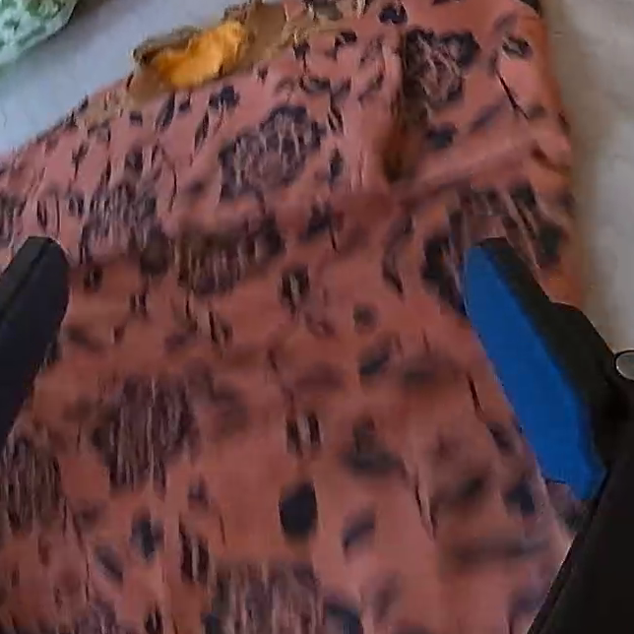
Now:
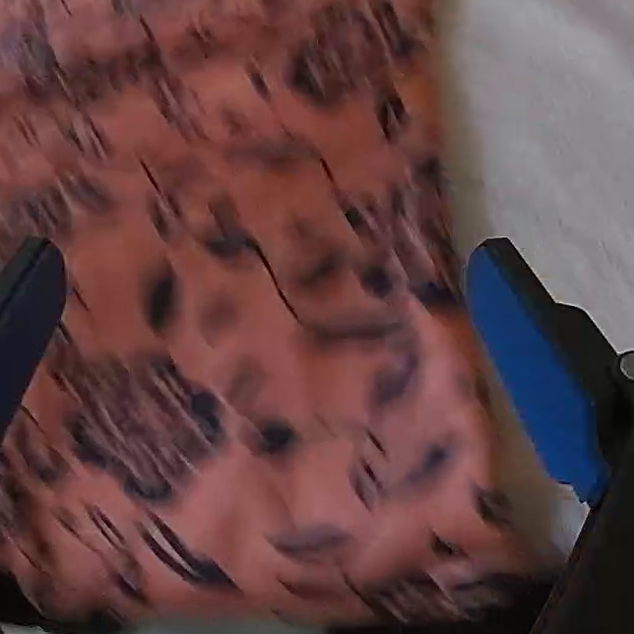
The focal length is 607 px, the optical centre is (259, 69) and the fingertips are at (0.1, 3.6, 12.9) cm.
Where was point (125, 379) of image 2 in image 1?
[260, 583]
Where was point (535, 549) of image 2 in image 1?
out of view
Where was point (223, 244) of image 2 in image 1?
[363, 462]
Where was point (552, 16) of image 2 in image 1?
out of view
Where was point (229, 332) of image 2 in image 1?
[371, 548]
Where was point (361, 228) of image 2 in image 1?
[507, 449]
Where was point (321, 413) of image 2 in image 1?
[459, 622]
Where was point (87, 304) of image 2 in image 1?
[218, 512]
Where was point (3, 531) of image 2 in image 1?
out of view
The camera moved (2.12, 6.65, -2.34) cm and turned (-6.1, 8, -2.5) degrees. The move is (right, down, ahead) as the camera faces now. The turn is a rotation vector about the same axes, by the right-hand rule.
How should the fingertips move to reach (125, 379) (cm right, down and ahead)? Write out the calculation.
In image 1: (260, 583)
Lens distortion: too large to triangulate
Depth by eye ≈ 24.0 cm
Right of the camera ≈ -5.9 cm
Down from the camera ≈ 13.8 cm
Offset = (right, down, depth) − fingertips = (-5.9, 13.8, 24.0) − (0.1, 3.6, 12.9) = (-6.0, 10.2, 11.1) cm
Would closing now pinch that exact spot? no
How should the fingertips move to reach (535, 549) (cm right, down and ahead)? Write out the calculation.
In image 1: out of view, so can't triangulate
Depth by eye ≈ 14.6 cm
Right of the camera ≈ 9.7 cm
Down from the camera ≈ 17.0 cm
Offset = (right, down, depth) − fingertips = (9.7, 17.0, 14.6) − (0.1, 3.6, 12.9) = (9.6, 13.4, 1.7) cm
Would closing now pinch that exact spot? no
